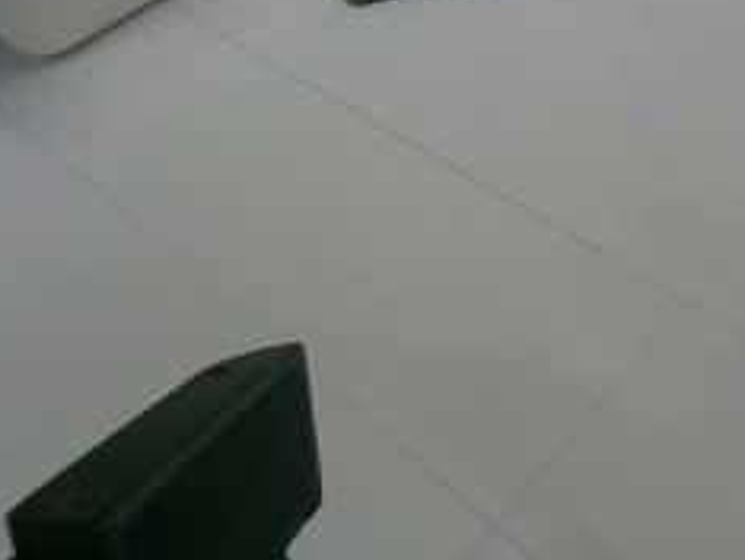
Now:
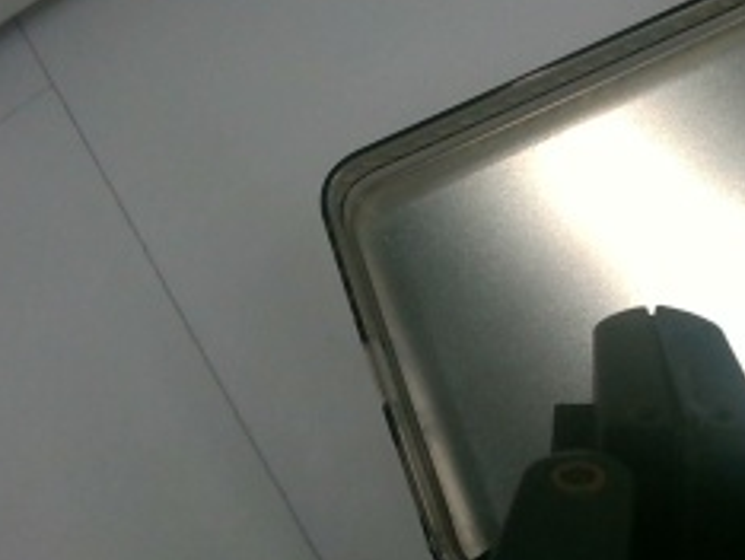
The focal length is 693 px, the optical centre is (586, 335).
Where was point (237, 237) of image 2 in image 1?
[285, 35]
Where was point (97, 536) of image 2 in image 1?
[242, 120]
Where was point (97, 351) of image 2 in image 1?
[230, 76]
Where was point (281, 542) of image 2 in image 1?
[321, 101]
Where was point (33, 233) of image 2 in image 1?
[192, 53]
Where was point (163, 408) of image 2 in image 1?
[264, 83]
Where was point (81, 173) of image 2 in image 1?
[211, 34]
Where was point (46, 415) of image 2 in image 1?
[211, 97]
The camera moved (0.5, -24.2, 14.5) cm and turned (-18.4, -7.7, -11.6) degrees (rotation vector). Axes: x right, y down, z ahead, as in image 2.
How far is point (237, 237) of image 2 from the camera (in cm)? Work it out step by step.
Same point in image 1: (285, 35)
Lens distortion: small
With the camera's turn undone = (285, 35) rotated by (18.4, 7.7, 11.6) degrees = (436, -320)
Shift in y = -320 - 237 = -557 px
Pixels from centre = -320 - 335 = -655 px
Depth = (focal length * move down - pixels from centre * move ahead) / shift = (693 * (-24.2) - (-655) * 14.5) / (-557) = (-16770.6 - (-9497.5)) / (-557) = -7273.1 / (-557) = 13.1 cm
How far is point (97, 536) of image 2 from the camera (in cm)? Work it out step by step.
Same point in image 1: (242, 120)
Lens distortion: small
With the camera's turn undone = (242, 120) rotated by (18.4, 7.7, 11.6) degrees = (380, -208)
Shift in y = -208 - 536 = -744 px
Pixels from centre = -208 - 335 = -543 px
Depth = (focal length * move down - pixels from centre * move ahead) / shift = (693 * (-24.2) - (-543) * 14.5) / (-744) = (-16770.6 - (-7873.5)) / (-744) = -8897.1 / (-744) = 12.0 cm
